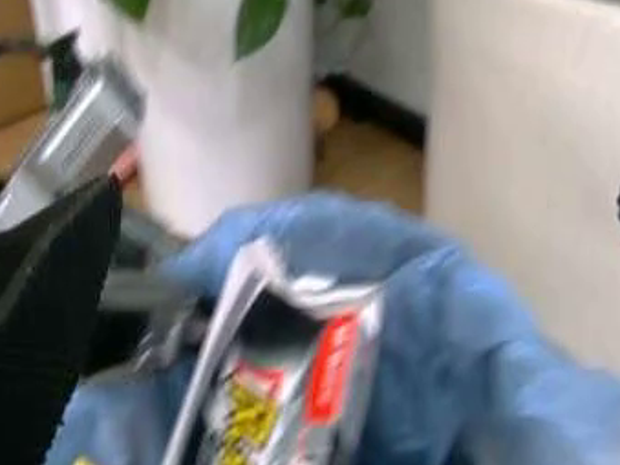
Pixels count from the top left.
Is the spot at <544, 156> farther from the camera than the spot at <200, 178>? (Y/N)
N.
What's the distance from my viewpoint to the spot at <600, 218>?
Estimated at 0.423 metres.
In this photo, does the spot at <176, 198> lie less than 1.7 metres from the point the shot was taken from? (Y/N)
Y.
